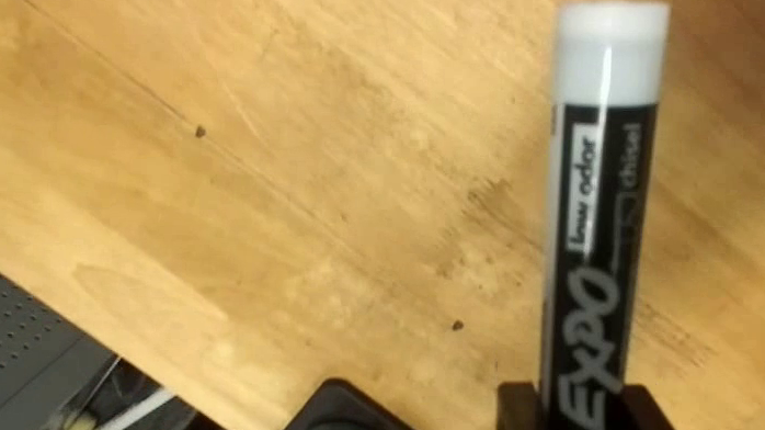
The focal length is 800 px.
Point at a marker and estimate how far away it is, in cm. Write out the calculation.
Pixel: (609, 34)
Edge pixels: (546, 243), (638, 254)
Apparent span = sqrt((638 - 546)^2 + (254 - 243)^2) = 93 px
Physical span: about 1.6 cm
Depth = focal length * physical span / apparent span = 800 * 1.6 / 93 = 13.8 cm
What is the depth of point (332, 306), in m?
0.405
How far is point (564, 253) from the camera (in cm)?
14.2
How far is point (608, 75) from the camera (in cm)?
12.8
